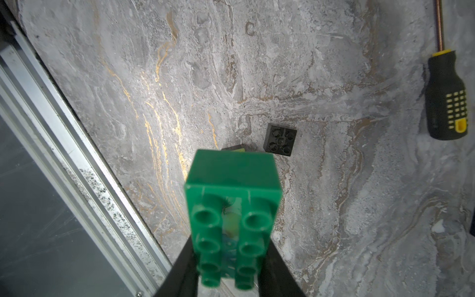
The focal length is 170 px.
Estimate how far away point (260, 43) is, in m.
0.20
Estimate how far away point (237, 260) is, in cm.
7.2
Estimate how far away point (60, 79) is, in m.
0.21
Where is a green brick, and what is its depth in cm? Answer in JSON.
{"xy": [233, 191], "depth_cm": 5.3}
